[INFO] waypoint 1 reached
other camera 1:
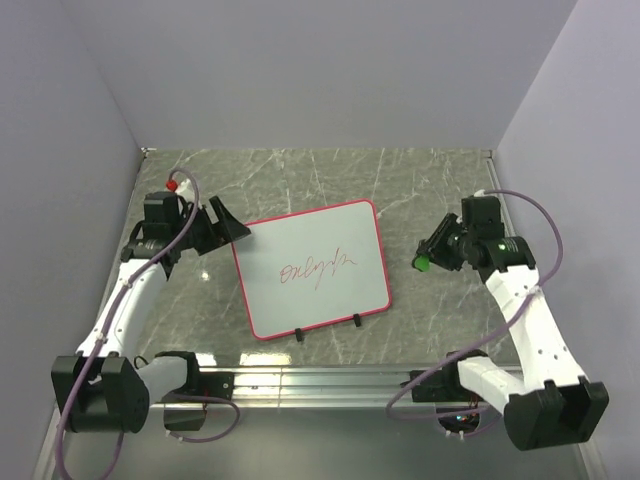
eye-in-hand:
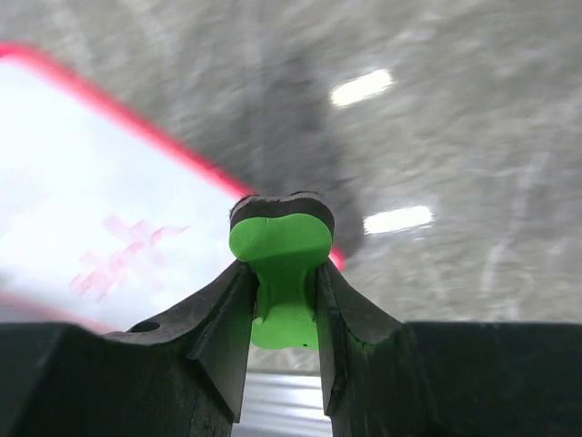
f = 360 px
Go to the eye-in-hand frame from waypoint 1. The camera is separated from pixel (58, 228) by 28.9 cm.
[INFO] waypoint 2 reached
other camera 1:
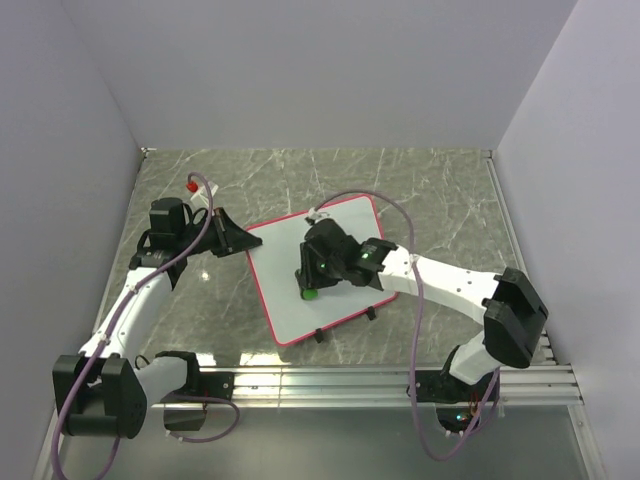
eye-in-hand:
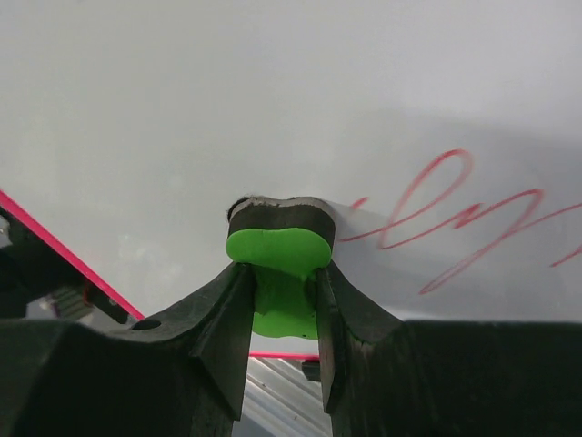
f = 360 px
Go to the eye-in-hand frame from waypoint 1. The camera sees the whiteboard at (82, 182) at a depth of 24.6 cm.
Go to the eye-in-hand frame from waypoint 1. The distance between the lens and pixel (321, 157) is 32.0 cm.
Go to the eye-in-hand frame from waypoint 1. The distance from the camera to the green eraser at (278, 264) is 12.7 cm.
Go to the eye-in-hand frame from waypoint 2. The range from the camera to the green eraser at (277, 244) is 11.8 cm.
